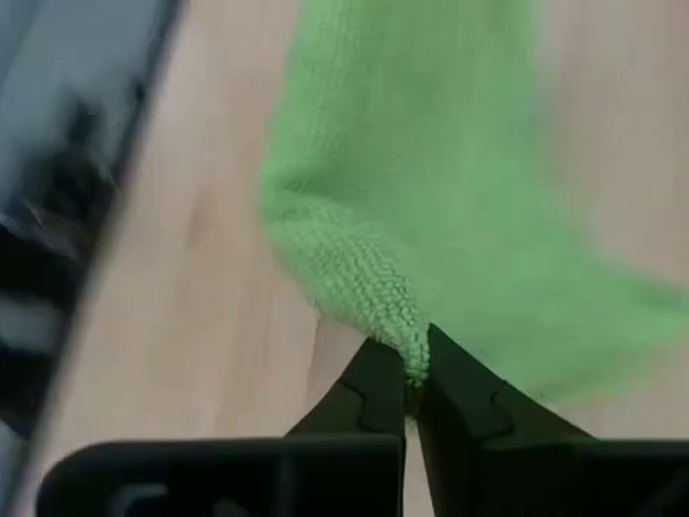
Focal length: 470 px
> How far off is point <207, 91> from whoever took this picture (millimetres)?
~289 mm
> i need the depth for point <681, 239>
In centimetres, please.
~18.2 cm
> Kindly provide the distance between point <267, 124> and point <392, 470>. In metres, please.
~0.252 m
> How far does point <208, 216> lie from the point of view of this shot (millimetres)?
~258 mm
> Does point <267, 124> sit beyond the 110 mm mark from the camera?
yes
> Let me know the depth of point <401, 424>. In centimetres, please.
~6.2 cm
